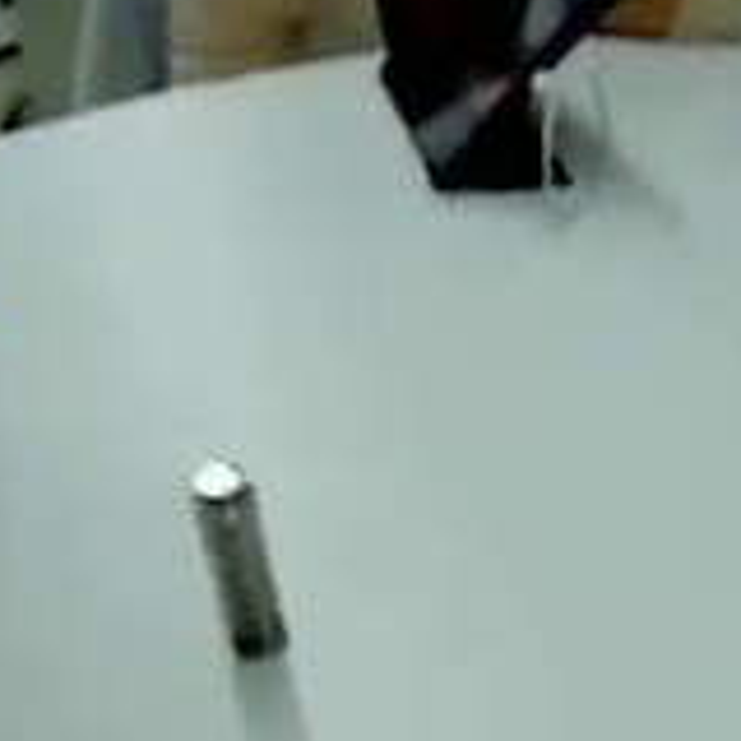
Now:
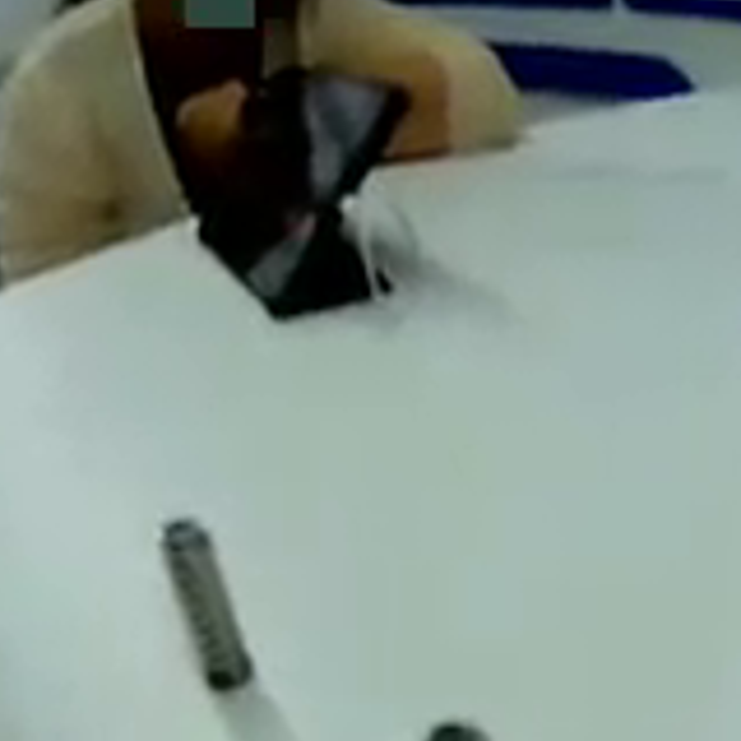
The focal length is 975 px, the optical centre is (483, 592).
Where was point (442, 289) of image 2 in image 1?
[627, 195]
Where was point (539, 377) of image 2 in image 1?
[709, 334]
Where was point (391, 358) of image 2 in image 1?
[550, 263]
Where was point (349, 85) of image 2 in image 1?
out of view
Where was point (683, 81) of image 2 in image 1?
out of view
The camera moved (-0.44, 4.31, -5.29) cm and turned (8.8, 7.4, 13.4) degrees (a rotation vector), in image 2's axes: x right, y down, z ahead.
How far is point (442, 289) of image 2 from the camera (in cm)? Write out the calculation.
Same point in image 1: (627, 195)
Lens distortion: too large to triangulate
Depth by eye ≈ 54.4 cm
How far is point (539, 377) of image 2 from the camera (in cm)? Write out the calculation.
Same point in image 1: (709, 334)
Lens distortion: too large to triangulate
Depth by eye ≈ 44.3 cm
